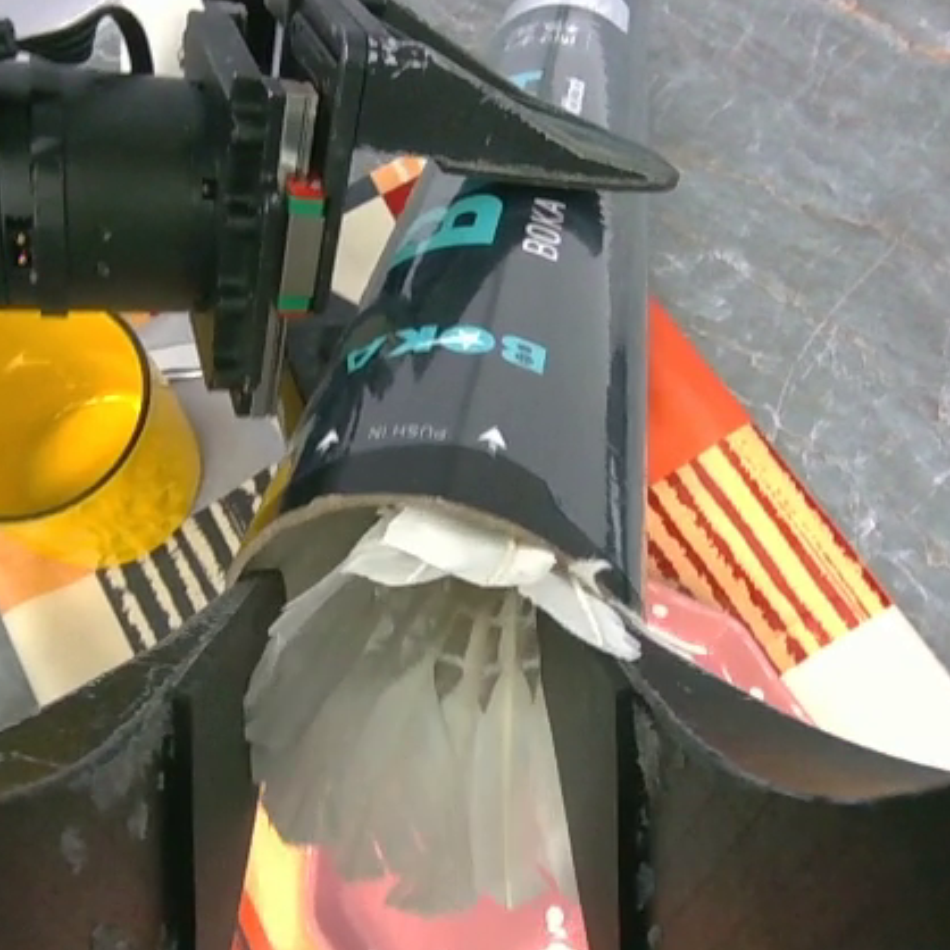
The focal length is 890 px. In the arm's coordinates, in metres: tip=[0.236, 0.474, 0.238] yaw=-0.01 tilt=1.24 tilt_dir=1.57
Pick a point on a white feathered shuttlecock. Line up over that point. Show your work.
White feathered shuttlecock: pixel (401, 739)
Where the gripper would land: (407, 594)
Error right in the picture ≈ -0.002 m
Error up in the picture ≈ -0.022 m
Picture right, in the arm's axes = (cos(yaw), sin(yaw)) = (cos(-0.01), sin(-0.01)) = (1.000, -0.010)
Picture up, in the arm's axes = (-sin(yaw), cos(yaw)) = (0.010, 1.000)
Move = error right × picture right + error up × picture up = -0.002 × (1.000, -0.010) + (-0.022) × (0.010, 1.000) = (-0.002, -0.022) m
New position = tip + move = (0.236, 0.474) + (-0.002, -0.022) = (0.234, 0.452) m
Distance to move = √((-0.002)² + (-0.022)²) = 0.022 m
Already lined up (within 0.02 m)? 0.022 ≥ 0.02, so no
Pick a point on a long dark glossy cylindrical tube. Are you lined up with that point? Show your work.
Long dark glossy cylindrical tube: pixel (485, 387)
Where the gripper would land: (407, 594)
Error right in the picture ≈ 0.014 m
Error up in the picture ≈ 0.031 m
Picture right, in the arm's axes = (cos(yaw), sin(yaw)) = (cos(-0.01), sin(-0.01)) = (1.000, -0.010)
Picture up, in the arm's axes = (-sin(yaw), cos(yaw)) = (0.010, 1.000)
Move = error right × picture right + error up × picture up = 0.014 × (1.000, -0.010) + 0.031 × (0.010, 1.000) = (0.014, 0.031) m
New position = tip + move = (0.236, 0.474) + (0.014, 0.031) = (0.250, 0.505) m
Distance to move = √(0.014² + 0.031²) = 0.034 m
Lined up (within 0.02 m)? 0.034 ≥ 0.02, so no
